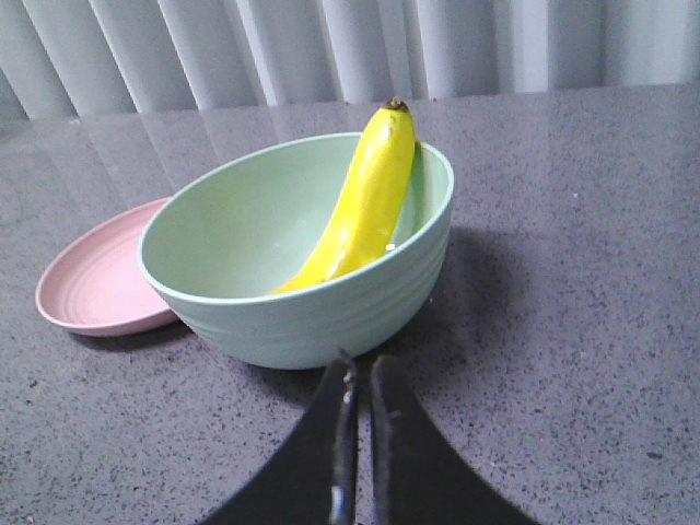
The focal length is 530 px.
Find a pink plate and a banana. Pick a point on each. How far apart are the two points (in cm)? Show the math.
Pink plate: pixel (93, 292), depth ≈ 47.2 cm
Banana: pixel (356, 237), depth ≈ 35.8 cm
Difference in the image plane ≈ 23.4 cm
Depth difference = 47.2 − 35.8 = 11.4 cm
Total distance = √(difference in the image plane² + depth difference²) = √(23.4² + 11.4²) = 26.0 cm
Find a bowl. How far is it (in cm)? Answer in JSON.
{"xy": [236, 232], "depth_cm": 41.3}
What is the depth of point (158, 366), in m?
0.378
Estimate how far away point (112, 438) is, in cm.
33.1
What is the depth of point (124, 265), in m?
0.503
